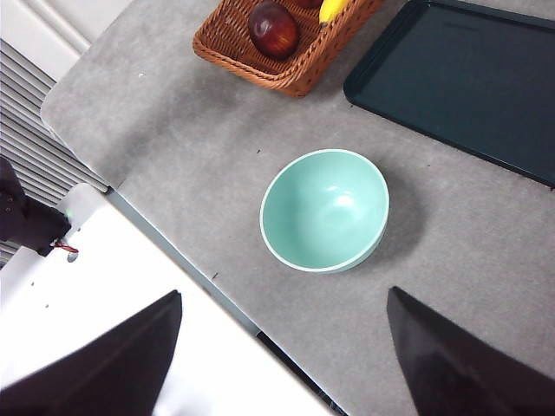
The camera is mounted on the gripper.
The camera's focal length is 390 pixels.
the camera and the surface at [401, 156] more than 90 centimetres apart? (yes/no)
no

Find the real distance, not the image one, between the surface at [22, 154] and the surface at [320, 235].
My estimate is 145.8 centimetres.

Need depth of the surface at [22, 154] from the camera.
Somewhere near 143.8 centimetres.

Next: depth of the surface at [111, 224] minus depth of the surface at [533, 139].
Around 17.1 centimetres deeper.

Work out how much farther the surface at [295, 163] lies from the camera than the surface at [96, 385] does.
About 30.3 centimetres.

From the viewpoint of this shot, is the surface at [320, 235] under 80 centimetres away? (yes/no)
yes

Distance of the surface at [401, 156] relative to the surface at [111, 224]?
Around 37.9 centimetres.

